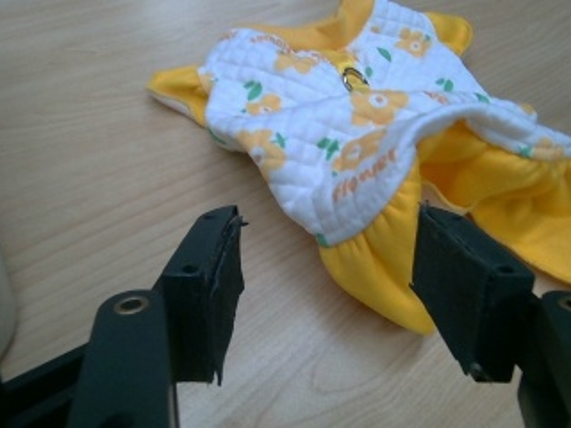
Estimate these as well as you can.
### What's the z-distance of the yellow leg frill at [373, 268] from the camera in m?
0.152 m

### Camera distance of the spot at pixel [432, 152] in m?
0.167 m

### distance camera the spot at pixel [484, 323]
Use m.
0.071 m

